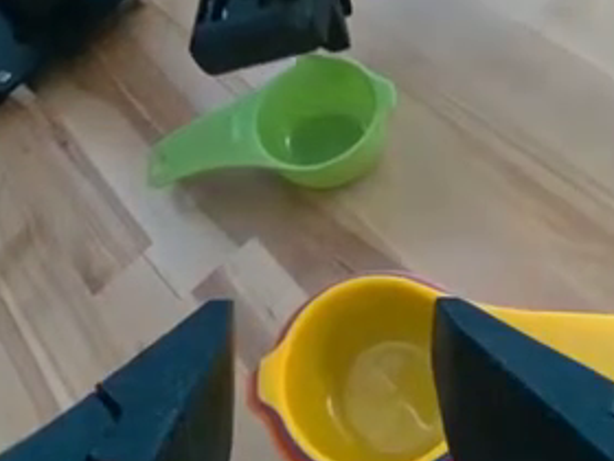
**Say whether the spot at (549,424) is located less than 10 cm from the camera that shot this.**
yes

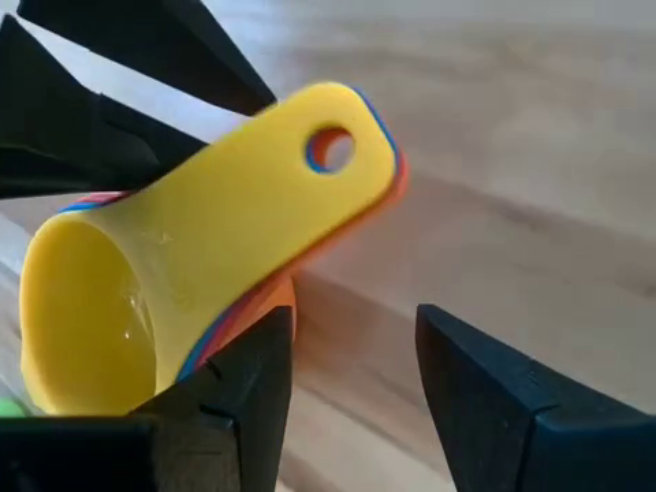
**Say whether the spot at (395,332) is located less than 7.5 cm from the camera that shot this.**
no

